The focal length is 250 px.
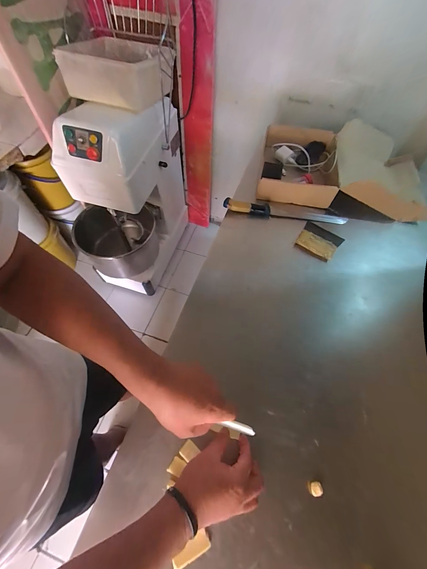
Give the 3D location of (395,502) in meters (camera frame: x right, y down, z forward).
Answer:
(0.308, 0.368, 0.424)

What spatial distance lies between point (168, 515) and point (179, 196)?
1.358m

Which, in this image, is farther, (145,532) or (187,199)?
(187,199)

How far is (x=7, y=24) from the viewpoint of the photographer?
2.200 ft

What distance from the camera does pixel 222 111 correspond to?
1.187 metres

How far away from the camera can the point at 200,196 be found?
1491mm

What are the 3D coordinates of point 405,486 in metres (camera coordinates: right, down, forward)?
(0.336, 0.353, 0.440)

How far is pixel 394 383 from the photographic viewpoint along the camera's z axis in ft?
1.719

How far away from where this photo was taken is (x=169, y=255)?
156.0cm

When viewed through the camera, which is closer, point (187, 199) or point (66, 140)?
point (66, 140)

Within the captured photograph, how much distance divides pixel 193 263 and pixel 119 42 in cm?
106.8

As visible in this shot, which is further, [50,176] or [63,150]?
[50,176]

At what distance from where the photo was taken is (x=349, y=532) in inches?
15.31

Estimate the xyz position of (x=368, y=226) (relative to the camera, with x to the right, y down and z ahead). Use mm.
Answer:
(428, -163, 685)

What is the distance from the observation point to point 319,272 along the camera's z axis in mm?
609

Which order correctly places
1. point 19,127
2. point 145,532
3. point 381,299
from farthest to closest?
point 19,127 → point 381,299 → point 145,532

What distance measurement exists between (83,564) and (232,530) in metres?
0.219

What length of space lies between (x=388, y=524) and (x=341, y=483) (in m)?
0.085

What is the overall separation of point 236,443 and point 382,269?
0.535m

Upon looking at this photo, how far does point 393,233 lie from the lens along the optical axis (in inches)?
26.62

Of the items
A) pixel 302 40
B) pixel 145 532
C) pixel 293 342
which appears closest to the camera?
pixel 145 532

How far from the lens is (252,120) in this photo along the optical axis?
1178mm

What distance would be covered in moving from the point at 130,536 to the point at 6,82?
1.500 meters
